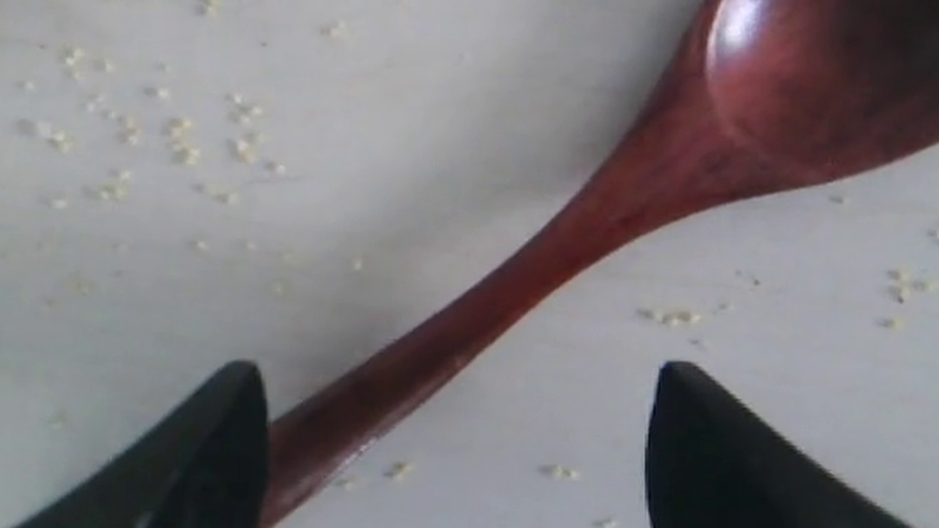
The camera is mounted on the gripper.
Moving straight along its axis, the tool tip reaches the level of the spoon at pixel (852, 40) after 2 cm.
The side-to-side move that centers the gripper on the spoon at pixel (852, 40) is 6 cm to the right.
For the arm to point straight at the spoon at pixel (852, 40), its up/down shift in the gripper's own frame is 5 cm up.
